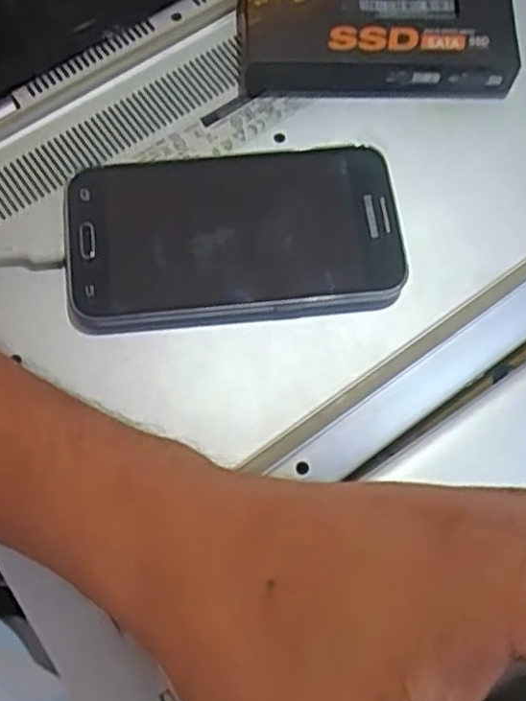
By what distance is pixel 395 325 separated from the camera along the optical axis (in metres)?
0.299

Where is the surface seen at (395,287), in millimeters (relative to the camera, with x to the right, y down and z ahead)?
(51, -24, 293)

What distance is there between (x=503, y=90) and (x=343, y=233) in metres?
0.103

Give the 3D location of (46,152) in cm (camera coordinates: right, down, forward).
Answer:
(-9.0, -8.2, 31.4)

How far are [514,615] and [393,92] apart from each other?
241mm

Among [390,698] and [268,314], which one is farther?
[268,314]

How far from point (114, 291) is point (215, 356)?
0.149ft

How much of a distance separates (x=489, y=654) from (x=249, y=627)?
0.047m

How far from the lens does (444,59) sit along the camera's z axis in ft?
1.052

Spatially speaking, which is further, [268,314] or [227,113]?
[227,113]

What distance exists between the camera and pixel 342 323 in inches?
11.80

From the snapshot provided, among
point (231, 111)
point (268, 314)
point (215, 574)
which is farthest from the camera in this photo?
point (231, 111)

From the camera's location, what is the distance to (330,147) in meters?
0.313

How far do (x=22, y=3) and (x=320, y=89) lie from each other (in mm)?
166

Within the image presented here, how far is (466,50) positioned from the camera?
32.0cm

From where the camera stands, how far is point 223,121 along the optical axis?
32.1cm

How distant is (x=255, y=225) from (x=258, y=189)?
0.056ft

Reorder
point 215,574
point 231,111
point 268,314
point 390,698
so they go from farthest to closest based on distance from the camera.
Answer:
point 231,111 > point 268,314 > point 215,574 > point 390,698

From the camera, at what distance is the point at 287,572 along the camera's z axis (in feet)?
0.540

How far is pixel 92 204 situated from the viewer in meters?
0.299

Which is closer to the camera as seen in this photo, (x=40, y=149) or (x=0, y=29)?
(x=40, y=149)

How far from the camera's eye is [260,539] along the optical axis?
0.569 ft

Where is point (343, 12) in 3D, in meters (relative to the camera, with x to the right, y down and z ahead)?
(0.034, -0.143, 0.322)
